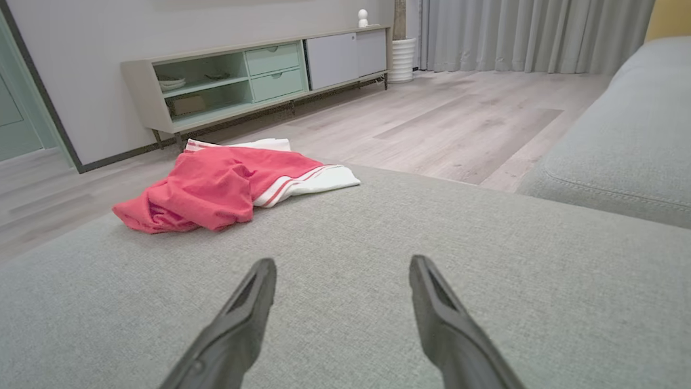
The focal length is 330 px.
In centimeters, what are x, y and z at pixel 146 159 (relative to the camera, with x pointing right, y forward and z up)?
(-117.5, 197.4, 20.7)

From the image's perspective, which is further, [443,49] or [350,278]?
[443,49]

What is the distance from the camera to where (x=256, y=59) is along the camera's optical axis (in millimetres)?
2137

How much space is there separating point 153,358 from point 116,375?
2.5 centimetres

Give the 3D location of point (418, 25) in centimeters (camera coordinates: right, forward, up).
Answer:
(78.0, 386.5, 180.5)

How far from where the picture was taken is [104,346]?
0.736 feet

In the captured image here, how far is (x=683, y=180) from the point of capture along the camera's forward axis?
1.374 ft

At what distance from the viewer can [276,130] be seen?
2247 millimetres

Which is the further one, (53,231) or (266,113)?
(266,113)

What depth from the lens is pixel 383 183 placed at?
426 mm

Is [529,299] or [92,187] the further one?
[92,187]

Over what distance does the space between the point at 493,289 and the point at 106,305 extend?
30.6 centimetres

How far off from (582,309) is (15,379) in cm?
39.5

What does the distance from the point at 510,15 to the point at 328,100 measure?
1908mm

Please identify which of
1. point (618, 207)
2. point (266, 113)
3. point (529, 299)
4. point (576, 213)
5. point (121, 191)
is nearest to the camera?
point (529, 299)

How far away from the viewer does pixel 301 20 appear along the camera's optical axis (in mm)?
2750

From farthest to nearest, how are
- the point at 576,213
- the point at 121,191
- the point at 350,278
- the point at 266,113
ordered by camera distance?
the point at 266,113 → the point at 121,191 → the point at 576,213 → the point at 350,278

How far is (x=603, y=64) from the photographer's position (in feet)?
9.730

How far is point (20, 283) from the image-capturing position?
1.048 ft

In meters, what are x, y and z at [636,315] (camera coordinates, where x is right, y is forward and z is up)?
(0.174, 0.189, -0.071)

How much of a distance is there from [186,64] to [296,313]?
87.64 inches

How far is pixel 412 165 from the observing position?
1507 mm

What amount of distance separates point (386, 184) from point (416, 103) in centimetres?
227.9
